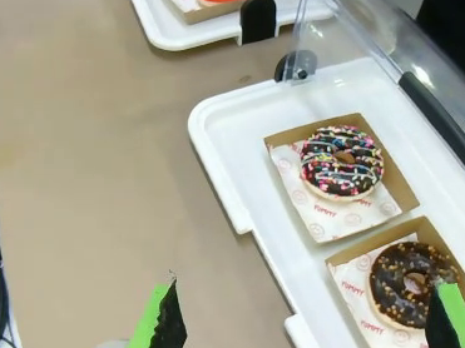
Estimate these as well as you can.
Which side edge of the image, right or left, would the sprinkled chocolate donut at (340, 158) reach if pushed sideways along the longest route out?
Options: right | left
Answer: left
If a spotlight crossed the photo starting at the left edge, would it light the sprinkled chocolate donut at (340, 158) after or before lighting the centre?
Options: before | after
Answer: after
Mirror this picture across its vertical midline: is the dark donut at (426, 266) now left or right of centre?
Options: left | right
Answer: left
